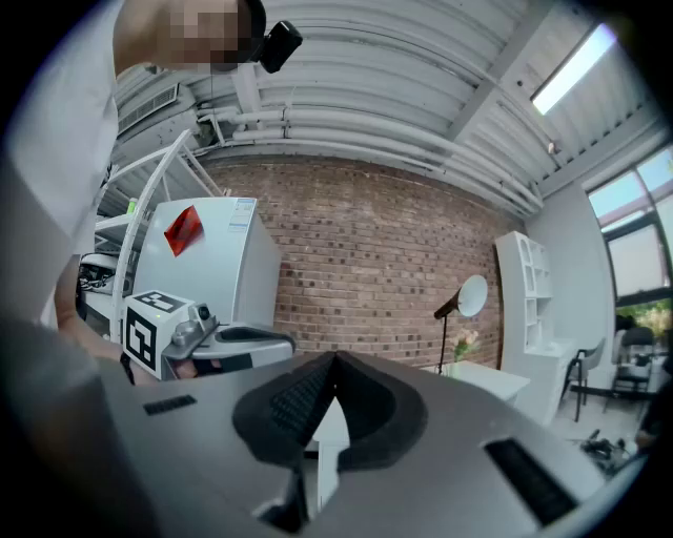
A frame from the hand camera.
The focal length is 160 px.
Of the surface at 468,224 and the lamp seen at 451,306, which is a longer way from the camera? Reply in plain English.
Of the surface at 468,224 and the lamp seen at 451,306, the one sitting further away is the surface at 468,224.
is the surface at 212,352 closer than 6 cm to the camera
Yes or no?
No
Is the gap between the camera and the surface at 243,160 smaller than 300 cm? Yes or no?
Yes
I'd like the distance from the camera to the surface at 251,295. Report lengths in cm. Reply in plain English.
Along the camera's viewing axis, the surface at 251,295 is 57.2 cm out.
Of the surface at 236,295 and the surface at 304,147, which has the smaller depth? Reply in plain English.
Of the surface at 304,147 and the surface at 236,295, the one nearer the lens is the surface at 236,295.
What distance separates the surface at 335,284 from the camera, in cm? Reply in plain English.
The camera is separated from the surface at 335,284 by 108.4 cm.
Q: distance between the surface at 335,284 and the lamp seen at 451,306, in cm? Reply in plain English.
A straight line from the surface at 335,284 to the lamp seen at 451,306 would be 70.9 cm long.
